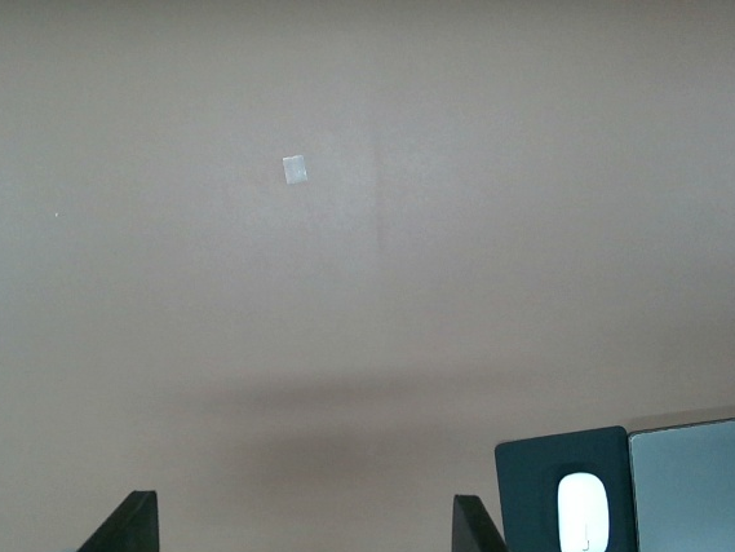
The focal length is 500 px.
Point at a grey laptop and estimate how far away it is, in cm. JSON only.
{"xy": [694, 498], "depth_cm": 60.8}
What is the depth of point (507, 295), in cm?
59.4
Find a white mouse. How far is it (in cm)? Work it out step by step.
Position in the image: (584, 515)
Opposite edges: (558, 517), (608, 515)
Span in the image = √((608 - 558)² + (517 - 515)²) = 50 px
Real span ≈ 6.1 cm
Depth = focal length · real span / span in the image = 500 · 6.1 / 50 = 61.0 cm
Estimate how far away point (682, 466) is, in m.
0.604
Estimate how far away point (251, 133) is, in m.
0.577
